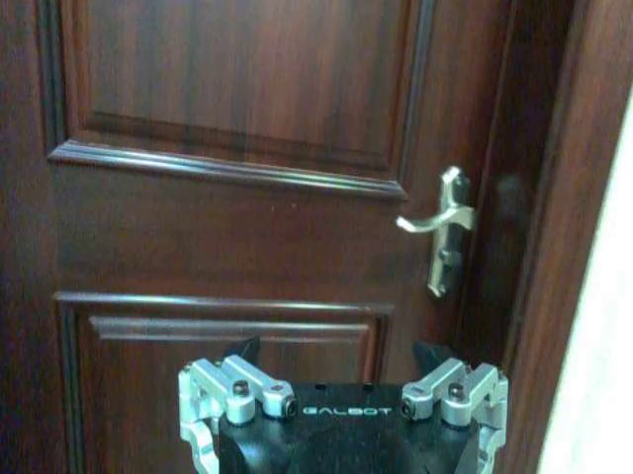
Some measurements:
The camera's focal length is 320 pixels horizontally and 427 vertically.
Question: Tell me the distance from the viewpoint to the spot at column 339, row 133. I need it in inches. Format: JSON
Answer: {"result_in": 17.2}

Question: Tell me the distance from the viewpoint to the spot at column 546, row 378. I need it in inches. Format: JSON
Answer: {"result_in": 16.8}

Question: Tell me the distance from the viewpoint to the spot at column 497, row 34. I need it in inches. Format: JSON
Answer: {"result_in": 17.7}

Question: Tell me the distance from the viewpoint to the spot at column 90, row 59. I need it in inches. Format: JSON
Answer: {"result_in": 14.4}

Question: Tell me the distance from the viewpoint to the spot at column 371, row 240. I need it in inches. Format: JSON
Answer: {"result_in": 18.6}

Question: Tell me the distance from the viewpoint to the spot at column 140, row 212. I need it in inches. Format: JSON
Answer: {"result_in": 16.0}

